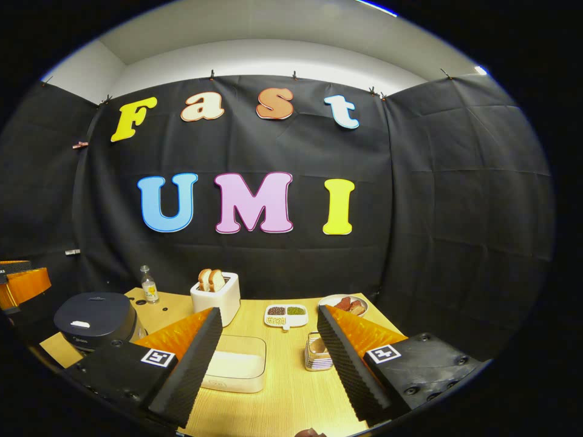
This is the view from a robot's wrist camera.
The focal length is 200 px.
Input: What's the camera depth reading for the point at x=180, y=304 (centimetres)?
Output: Approximately 64.7 centimetres.
Input: Compared with the point at x=327, y=363, is the point at x=186, y=123 farther from the camera?
Output: yes
Input: Determine whether the holder seen at x=317, y=352 or the point at x=179, y=183 is closer to the camera.
Output: Pretty sure it's the holder seen at x=317, y=352.
Input: is the point at x=271, y=349 behind the tray seen at x=235, y=367 depth-wise
Output: yes
Input: Calculate the distance from the holder seen at x=317, y=352 to the tray seen at x=235, y=367. In centimetres, please.
Output: Just about 21.8 centimetres.
Input: Not the pixel distance, the real one: how far is the point at x=327, y=363 from the point at x=180, y=304 (centimetres)?
Output: Roughly 64.3 centimetres.
Input: which of the point at x=314, y=349 and the point at x=322, y=245 does the camera see from farther away
Output: The point at x=322, y=245 is more distant.
